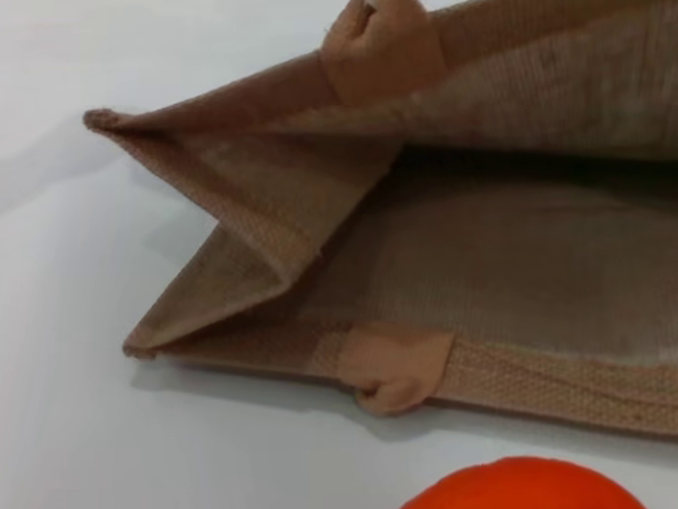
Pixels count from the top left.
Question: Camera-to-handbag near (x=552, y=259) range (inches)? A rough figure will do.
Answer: Approximately 13 in

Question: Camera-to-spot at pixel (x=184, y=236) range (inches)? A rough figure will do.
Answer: Approximately 16 in

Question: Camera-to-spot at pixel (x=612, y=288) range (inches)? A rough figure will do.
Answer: Approximately 13 in

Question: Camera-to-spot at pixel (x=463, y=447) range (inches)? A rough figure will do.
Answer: Approximately 11 in

